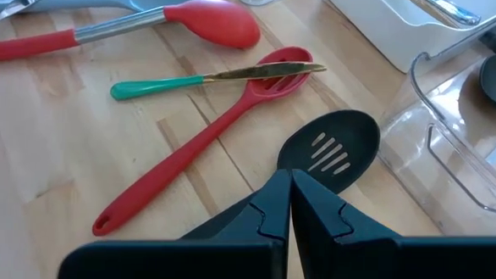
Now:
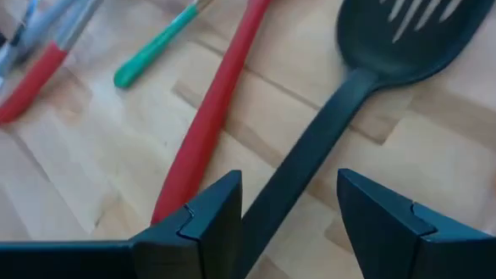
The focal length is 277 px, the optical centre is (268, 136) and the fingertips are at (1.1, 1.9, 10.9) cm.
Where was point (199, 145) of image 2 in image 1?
[165, 176]
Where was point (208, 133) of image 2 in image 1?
[174, 171]
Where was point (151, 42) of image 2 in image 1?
[157, 81]
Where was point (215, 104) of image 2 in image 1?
[188, 154]
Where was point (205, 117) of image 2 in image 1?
[177, 159]
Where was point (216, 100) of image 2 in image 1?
[190, 151]
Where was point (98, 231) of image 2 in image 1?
[37, 202]
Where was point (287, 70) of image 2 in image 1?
[242, 154]
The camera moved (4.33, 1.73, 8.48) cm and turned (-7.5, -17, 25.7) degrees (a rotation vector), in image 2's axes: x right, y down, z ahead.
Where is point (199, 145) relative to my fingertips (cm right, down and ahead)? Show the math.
In image 1: (165, 176)
Lens distortion: small
Without the rotation = (165, 176) rotated by (7.5, 17, -25.7) degrees = (267, 160)
Shift in x = 267 - 199 = 68 px
Pixels from centre = 267 - 268 = -1 px
Depth = (focal length * move right - pixels from centre * move ahead) / shift = (277 * 4.33 - (-1) * 8.48) / 68 = (1199.41 - (-8.48)) / 68 = 1207.89 / 68 = 17.8 cm
Right of the camera = (x - centre x) * depth / focal length = (199 - 268) * 17.8 / 277 = -4.4 cm
Down from the camera = (y - centre y) * depth / focal length = (145 - 136) * 17.8 / 277 = 0.6 cm
From the fingertips = (right, down, depth) - fingertips = (-4.4, 0.6, 17.8) - (1.1, 1.9, 10.9) = (-5.5, -1.3, 6.9) cm
Between the fingers? no
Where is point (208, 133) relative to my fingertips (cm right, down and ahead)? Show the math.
In image 1: (174, 171)
Lens distortion: small
Without the rotation = (174, 171) rotated by (7.5, 17, -25.7) degrees = (273, 152)
Shift in x = 273 - 208 = 65 px
Pixels from centre = 273 - 268 = 5 px
Depth = (focal length * move right - pixels from centre * move ahead) / shift = (277 * 4.33 - 5 * 8.48) / 65 = (1199.41 - 42.4) / 65 = 1157.01 / 65 = 17.8 cm
Right of the camera = (x - centre x) * depth / focal length = (208 - 268) * 17.8 / 277 = -3.9 cm
Down from the camera = (y - centre y) * depth / focal length = (133 - 136) * 17.8 / 277 = -0.2 cm
From the fingertips = (right, down, depth) - fingertips = (-3.9, -0.2, 17.8) - (1.1, 1.9, 10.9) = (-5.0, -2.1, 6.9) cm
Between the fingers? no
